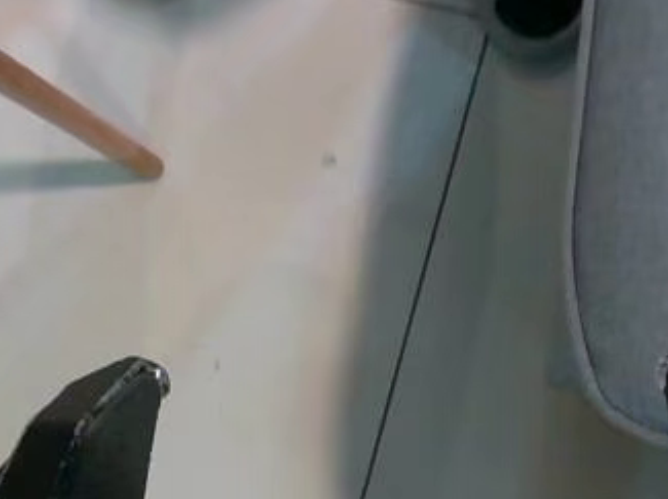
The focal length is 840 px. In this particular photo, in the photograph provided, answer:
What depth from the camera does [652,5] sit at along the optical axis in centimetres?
37.4

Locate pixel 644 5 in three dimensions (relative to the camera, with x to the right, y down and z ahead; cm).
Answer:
(13.9, -10.9, 37.9)

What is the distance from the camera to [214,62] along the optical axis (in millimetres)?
801

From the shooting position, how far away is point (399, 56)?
79.1 cm

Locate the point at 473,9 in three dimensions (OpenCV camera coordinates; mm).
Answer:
(130, -223, 794)

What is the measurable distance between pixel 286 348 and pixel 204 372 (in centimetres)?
7.3

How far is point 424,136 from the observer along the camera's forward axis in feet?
2.510

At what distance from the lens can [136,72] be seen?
0.801 metres

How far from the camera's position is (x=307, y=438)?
699mm

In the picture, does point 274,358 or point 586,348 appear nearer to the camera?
point 586,348

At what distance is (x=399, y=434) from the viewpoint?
694mm

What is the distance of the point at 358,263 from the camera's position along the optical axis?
738 mm

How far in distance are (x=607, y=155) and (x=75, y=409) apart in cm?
32.3

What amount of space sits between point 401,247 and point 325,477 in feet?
0.685

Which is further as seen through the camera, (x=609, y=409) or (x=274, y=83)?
(x=274, y=83)

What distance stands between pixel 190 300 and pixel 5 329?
0.165 m

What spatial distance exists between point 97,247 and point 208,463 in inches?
8.55

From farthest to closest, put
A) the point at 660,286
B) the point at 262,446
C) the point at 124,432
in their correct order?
the point at 262,446, the point at 660,286, the point at 124,432

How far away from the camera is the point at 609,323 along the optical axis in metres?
0.343

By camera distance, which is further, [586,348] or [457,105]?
[457,105]

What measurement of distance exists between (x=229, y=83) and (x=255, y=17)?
0.072 m

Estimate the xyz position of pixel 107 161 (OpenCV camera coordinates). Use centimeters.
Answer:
(-20.6, -7.9, 77.9)

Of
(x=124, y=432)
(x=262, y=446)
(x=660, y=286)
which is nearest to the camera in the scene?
(x=124, y=432)
